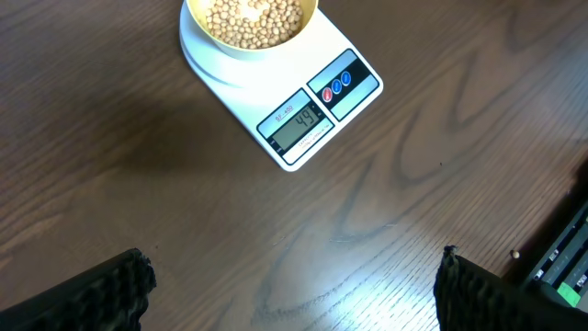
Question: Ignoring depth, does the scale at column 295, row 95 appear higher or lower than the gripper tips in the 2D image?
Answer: higher

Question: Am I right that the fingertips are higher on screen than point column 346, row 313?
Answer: yes

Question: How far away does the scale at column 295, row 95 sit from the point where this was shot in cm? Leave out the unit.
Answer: 32.1

